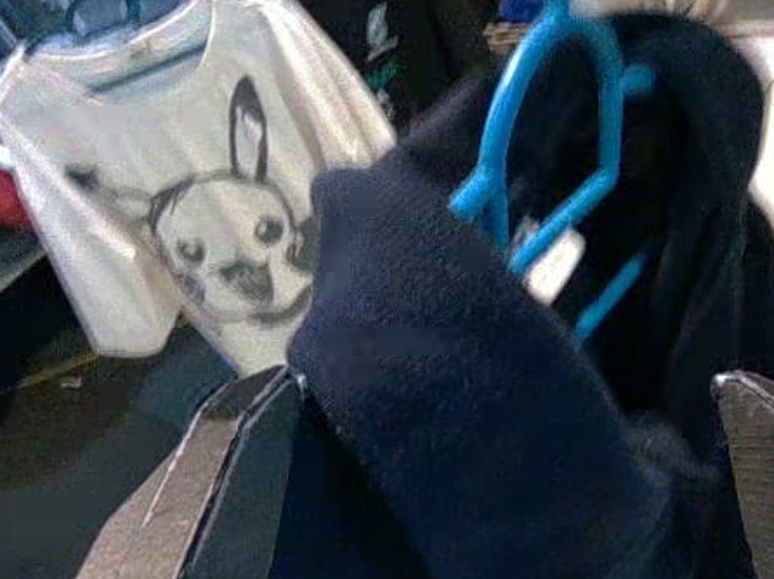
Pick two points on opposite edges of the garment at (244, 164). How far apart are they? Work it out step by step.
True span ≈ 39.6 cm
Endpoints: (47, 250), (377, 108)
Span in pixels = √((377 - 47)² + (250 - 108)²) = 359 px
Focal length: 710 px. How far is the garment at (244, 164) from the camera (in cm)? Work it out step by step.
Distance from the camera = focal length × true span / span in pixels = 710 × 39.6 / 359 = 78.3 cm
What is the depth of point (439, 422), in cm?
10.3
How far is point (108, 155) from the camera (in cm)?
74.4
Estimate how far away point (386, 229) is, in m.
0.113
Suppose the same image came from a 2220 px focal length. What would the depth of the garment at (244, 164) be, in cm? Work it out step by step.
Distance from the camera = focal length × true span / span in pixels = 2220 × 39.6 / 359 = 244.9 cm
